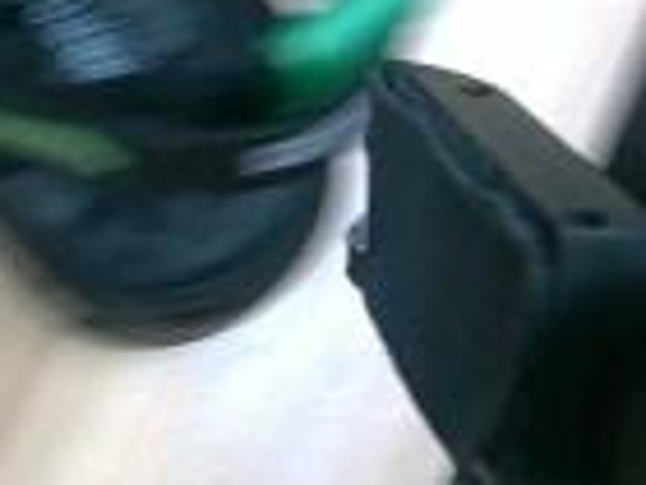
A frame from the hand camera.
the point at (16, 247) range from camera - 18.2 centimetres
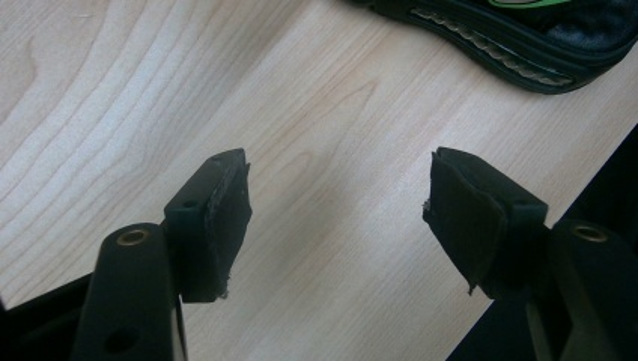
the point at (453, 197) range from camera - 9.3 centimetres
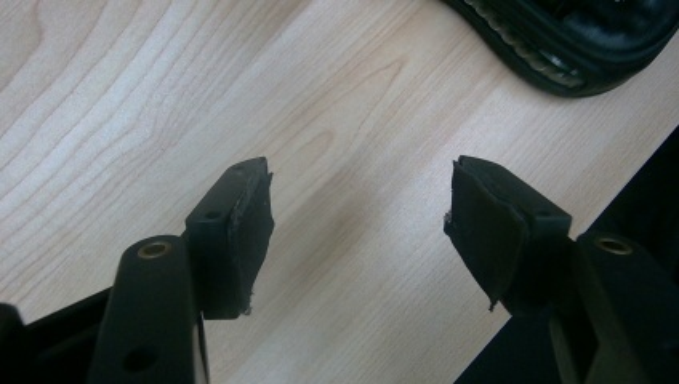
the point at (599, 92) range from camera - 15.9 centimetres
